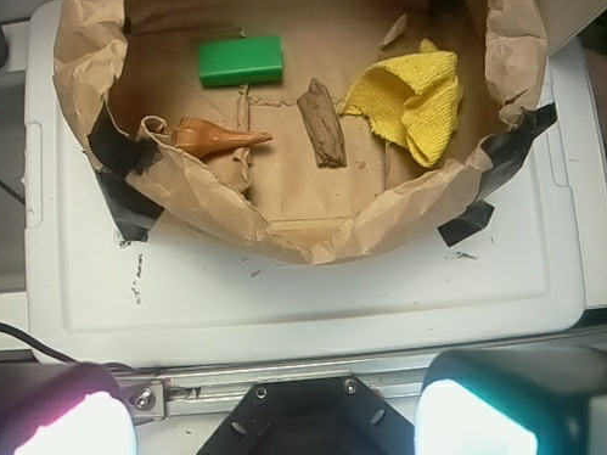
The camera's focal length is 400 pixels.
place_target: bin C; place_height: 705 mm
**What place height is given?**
705 mm

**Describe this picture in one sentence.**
An open, brown paper-lined container holding a green block, an orange-brown shell-like object, a piece of wood and a yellow cloth sits on a white plastic surface, with parts of the gripper at the bottom.

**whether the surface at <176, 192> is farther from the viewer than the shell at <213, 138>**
No.

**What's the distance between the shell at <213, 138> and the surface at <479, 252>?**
~20.4 centimetres.

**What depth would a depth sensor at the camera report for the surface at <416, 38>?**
~29.8 centimetres.

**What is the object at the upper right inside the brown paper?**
It is a crumpled yellow cloth.

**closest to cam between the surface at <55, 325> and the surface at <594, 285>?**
The surface at <55, 325>.

